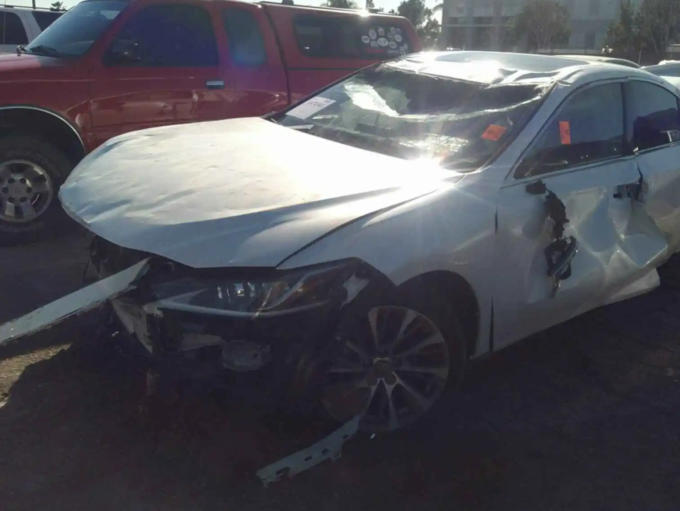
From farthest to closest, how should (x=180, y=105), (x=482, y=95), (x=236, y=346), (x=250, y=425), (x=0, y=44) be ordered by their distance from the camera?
(x=0, y=44) > (x=180, y=105) > (x=482, y=95) > (x=250, y=425) > (x=236, y=346)

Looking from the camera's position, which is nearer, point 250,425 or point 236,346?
point 236,346

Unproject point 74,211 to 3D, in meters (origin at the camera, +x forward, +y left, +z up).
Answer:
(3.25, 1.25, 0.21)

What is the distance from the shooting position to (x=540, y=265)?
340cm

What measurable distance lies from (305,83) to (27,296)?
11.5ft

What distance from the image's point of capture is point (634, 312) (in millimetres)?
4758

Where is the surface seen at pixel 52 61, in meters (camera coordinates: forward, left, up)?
(5.62, 2.36, 1.59)

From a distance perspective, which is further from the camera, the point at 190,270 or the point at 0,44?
the point at 0,44

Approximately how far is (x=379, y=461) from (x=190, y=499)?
2.65 feet

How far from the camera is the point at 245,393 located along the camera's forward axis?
8.96 ft

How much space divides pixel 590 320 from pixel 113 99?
164 inches

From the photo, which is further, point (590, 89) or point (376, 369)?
point (590, 89)

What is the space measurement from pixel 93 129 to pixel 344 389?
383cm

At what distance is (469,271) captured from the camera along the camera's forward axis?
120 inches

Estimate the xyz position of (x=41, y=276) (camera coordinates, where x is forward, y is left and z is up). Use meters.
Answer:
(4.85, 2.10, -0.15)

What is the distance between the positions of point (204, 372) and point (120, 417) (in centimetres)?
72

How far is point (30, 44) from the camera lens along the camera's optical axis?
6.17 meters

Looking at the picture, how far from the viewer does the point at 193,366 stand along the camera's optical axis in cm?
270

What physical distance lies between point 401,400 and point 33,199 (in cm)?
386

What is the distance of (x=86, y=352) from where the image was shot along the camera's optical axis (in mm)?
3721

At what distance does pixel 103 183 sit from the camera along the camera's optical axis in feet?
11.2

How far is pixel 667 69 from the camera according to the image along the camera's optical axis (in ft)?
29.0

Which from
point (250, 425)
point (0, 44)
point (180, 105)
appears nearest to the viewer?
point (250, 425)
